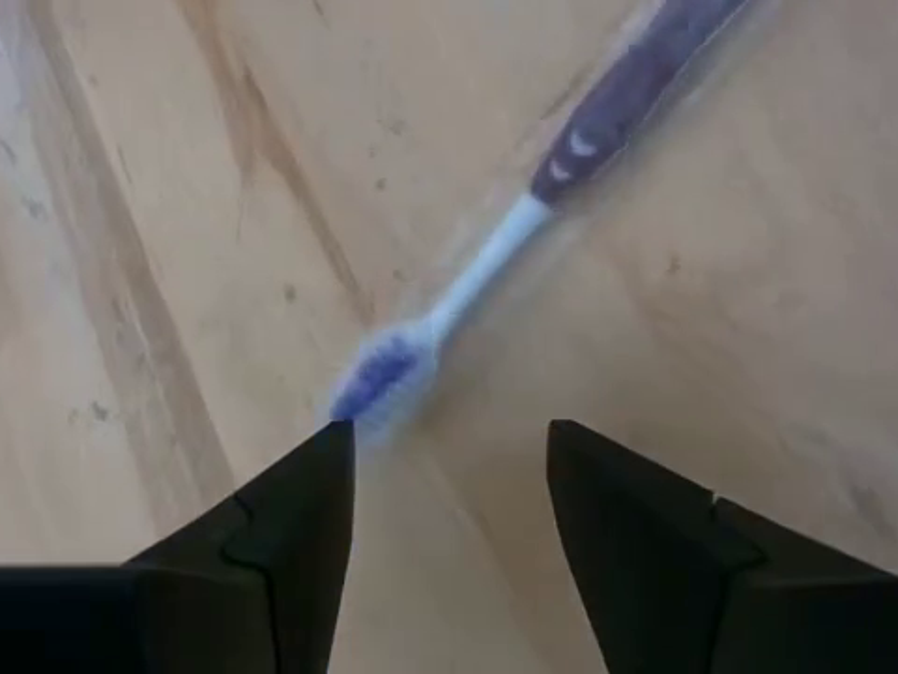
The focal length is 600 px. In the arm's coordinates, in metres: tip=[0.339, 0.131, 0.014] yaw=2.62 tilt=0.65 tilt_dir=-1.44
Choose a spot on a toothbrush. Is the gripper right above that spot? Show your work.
Toothbrush: pixel (386, 382)
Going straight down, the gripper lands at: (470, 440)
Error right in the image ~ -0.017 m
Error up in the image ~ 0.011 m
Image right, in the arm's axes = (cos(yaw), sin(yaw)) = (cos(2.62), sin(2.62)) = (-0.867, 0.498)
Image up, in the arm's axes = (-sin(yaw), cos(yaw)) = (-0.498, -0.867)
Move = error right * image right + error up * image up = -0.017 * (-0.867, 0.498) + 0.011 * (-0.498, -0.867) = (0.009, -0.018) m
Goal = tip + move = (0.339, 0.131) + (0.009, -0.018) = (0.348, 0.113) m
Distance to move = sqrt(0.009**2 + (-0.018)**2) = 0.02012 m
Lined up (within 0.02 m)? 0.02012 >= 0.02, so no
